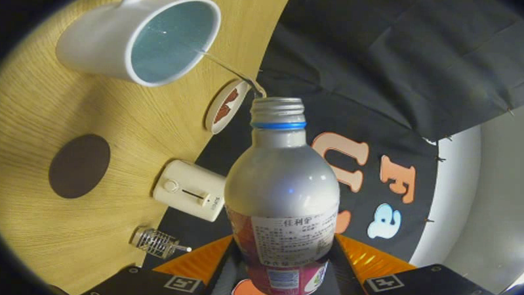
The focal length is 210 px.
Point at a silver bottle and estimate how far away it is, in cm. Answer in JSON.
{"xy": [281, 187], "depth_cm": 9.6}
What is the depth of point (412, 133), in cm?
108.7
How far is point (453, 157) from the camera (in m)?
1.34
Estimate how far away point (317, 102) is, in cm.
97.4
